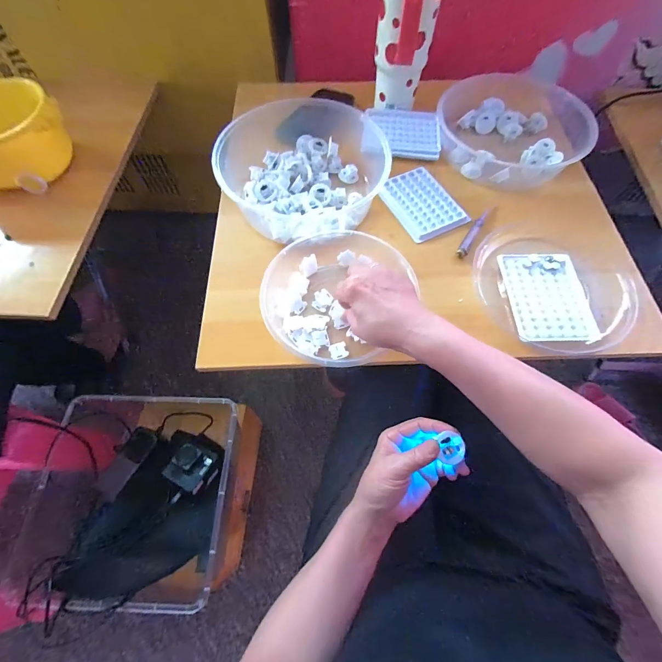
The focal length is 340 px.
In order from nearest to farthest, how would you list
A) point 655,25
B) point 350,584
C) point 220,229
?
point 350,584, point 220,229, point 655,25

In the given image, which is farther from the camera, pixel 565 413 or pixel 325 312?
pixel 325 312

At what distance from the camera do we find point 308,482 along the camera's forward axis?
34.84 inches

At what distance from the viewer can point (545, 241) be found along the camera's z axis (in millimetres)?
496

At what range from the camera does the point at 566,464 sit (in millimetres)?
291

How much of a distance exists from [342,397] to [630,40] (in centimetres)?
97.5

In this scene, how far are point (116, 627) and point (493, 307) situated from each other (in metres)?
0.991

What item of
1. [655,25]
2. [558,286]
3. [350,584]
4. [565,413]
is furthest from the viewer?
[655,25]

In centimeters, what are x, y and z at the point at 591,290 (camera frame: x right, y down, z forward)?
(35.9, -5.6, 46.4)

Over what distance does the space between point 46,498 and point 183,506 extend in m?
0.211

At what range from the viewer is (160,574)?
55.4 cm

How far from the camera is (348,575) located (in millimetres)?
356

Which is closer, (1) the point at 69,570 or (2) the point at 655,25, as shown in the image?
(1) the point at 69,570

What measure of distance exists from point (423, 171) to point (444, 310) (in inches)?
9.87

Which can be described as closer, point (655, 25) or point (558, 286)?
point (558, 286)

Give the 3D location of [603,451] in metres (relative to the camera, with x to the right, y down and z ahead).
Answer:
(0.224, 0.099, 0.277)

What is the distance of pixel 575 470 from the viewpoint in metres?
0.287

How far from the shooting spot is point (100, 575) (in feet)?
1.728

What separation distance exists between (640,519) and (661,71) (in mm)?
911

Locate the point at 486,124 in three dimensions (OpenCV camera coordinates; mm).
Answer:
(271, -358, 585)

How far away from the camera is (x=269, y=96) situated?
0.671m

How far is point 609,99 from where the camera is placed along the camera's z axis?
2.407 feet

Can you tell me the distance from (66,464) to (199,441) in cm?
21.5
